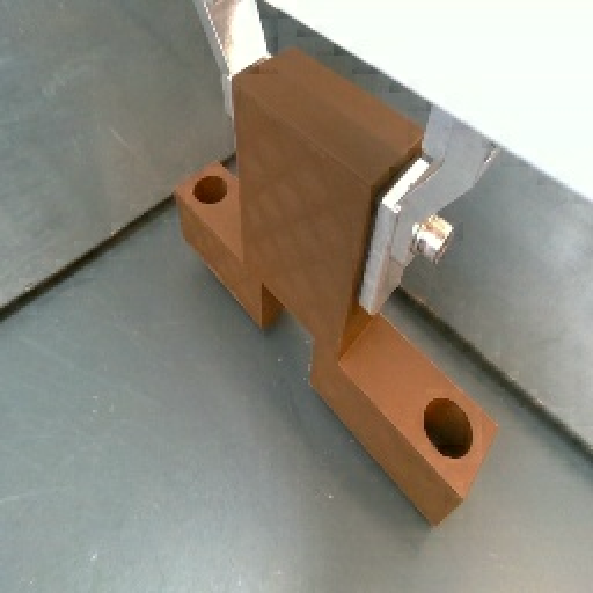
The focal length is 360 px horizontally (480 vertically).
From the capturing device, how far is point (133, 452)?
173 millimetres

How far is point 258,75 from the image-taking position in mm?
137

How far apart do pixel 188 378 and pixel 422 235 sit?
13.4cm

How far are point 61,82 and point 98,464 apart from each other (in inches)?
6.94

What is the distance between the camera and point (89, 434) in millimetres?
178

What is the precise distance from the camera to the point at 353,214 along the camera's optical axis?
0.119 meters

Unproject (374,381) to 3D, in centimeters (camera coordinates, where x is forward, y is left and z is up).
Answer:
(16.5, -3.8, -2.8)

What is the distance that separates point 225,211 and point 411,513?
15.3 cm

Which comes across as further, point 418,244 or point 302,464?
point 302,464

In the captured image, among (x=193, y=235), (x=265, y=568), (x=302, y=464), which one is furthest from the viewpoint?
(x=193, y=235)

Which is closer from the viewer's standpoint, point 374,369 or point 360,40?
point 360,40

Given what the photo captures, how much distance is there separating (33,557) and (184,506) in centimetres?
6.2

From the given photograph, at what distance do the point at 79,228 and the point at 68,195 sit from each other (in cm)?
1.6

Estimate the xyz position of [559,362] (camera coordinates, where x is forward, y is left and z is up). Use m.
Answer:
(0.172, -0.129, -0.023)

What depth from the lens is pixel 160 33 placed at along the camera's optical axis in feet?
0.835

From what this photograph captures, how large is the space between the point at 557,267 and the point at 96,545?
0.232m

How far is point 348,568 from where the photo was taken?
14.9 centimetres

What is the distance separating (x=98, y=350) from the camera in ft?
0.665

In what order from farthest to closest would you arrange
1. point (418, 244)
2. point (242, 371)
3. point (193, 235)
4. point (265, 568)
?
1. point (193, 235)
2. point (242, 371)
3. point (265, 568)
4. point (418, 244)

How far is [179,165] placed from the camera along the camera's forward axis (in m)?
0.263

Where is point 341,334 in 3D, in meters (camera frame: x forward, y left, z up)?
(0.155, -0.022, -0.011)

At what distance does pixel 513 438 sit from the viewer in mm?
176

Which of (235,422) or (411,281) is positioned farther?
(411,281)
